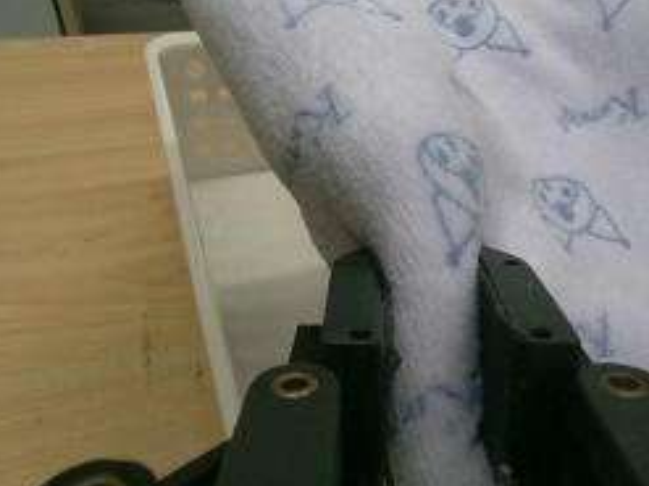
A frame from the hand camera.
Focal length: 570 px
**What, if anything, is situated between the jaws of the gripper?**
A pale cloth with blue drawings

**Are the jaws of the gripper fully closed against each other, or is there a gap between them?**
There is a gap between the jaws, so the gripper is partly open.

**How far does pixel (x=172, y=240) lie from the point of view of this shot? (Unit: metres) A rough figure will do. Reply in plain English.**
Its depth is about 0.31 m.

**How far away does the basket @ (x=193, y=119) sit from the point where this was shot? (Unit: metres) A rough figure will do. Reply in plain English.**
Approximately 0.31 m.

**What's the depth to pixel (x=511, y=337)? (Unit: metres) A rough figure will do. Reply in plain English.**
The depth is 0.08 m.

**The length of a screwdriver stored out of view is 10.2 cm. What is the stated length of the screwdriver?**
10.2 cm

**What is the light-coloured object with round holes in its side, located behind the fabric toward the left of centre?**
It is a white plastic basket.

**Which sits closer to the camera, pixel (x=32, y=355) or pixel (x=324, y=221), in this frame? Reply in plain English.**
It looks like pixel (x=324, y=221) is nearer.

